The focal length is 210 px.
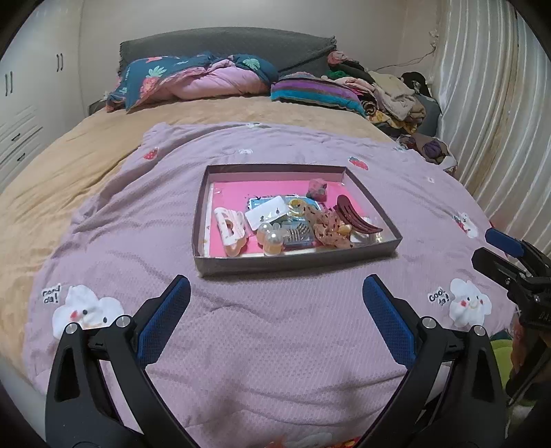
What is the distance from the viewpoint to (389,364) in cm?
17.9

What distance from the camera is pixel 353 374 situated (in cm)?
17.2

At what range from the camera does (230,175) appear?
411 millimetres

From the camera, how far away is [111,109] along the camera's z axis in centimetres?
98.2

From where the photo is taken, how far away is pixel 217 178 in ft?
1.336

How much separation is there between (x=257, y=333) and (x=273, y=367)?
4.3 centimetres

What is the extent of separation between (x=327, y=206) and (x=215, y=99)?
108.7 centimetres

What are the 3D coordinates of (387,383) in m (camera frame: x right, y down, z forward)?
(0.131, 0.189, 0.164)

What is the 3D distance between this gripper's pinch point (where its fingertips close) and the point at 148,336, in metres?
0.085

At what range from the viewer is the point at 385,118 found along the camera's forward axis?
149.1 centimetres

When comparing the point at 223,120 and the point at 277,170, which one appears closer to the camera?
the point at 277,170

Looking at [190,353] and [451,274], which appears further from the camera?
[451,274]

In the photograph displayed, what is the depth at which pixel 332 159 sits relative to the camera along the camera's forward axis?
0.545 m

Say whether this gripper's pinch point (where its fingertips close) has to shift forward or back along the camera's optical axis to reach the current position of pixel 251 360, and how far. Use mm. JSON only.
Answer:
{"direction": "forward", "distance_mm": 52}

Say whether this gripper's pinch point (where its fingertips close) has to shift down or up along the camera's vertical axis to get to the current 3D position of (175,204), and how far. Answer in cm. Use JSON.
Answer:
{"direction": "up", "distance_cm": 6.1}

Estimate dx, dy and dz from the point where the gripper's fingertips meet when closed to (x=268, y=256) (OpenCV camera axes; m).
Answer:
(-0.007, 0.008, 0.112)

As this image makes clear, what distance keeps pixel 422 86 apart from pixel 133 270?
2.506m

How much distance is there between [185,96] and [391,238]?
1276 millimetres

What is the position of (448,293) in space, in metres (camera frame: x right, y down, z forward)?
(0.292, 0.124, 0.251)

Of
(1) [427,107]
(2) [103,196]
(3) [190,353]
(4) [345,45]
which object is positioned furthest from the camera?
(4) [345,45]

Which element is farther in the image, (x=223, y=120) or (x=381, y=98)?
(x=381, y=98)

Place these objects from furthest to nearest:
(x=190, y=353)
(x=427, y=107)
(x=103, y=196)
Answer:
(x=427, y=107) > (x=103, y=196) > (x=190, y=353)

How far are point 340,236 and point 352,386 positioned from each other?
200 mm

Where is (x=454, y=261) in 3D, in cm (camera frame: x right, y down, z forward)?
(35.5, 8.2, 30.3)

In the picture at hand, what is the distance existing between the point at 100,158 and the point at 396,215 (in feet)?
2.776

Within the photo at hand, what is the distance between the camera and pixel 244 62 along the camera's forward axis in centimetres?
104.8

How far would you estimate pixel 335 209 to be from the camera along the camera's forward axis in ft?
1.156
